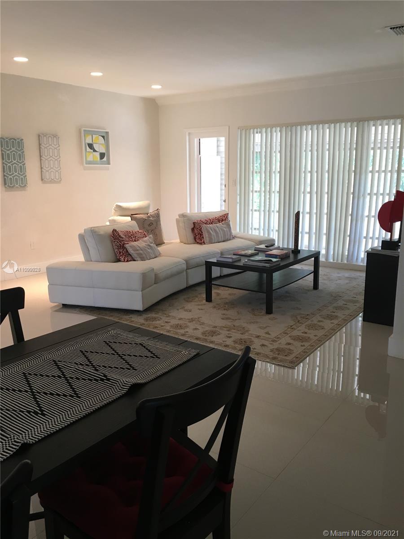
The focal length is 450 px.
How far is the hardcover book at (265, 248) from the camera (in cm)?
533.8
